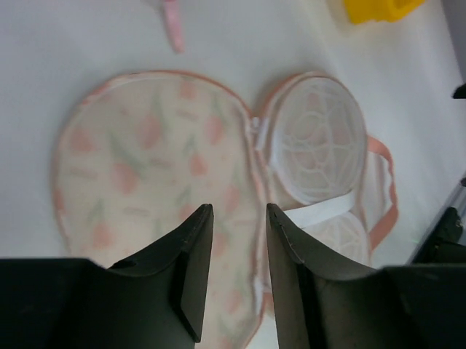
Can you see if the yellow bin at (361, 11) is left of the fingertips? No
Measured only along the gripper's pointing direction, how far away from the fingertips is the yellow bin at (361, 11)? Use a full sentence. In the gripper's forward direction, the gap from the tips to the yellow bin at (361, 11) measures 30.4 centimetres.
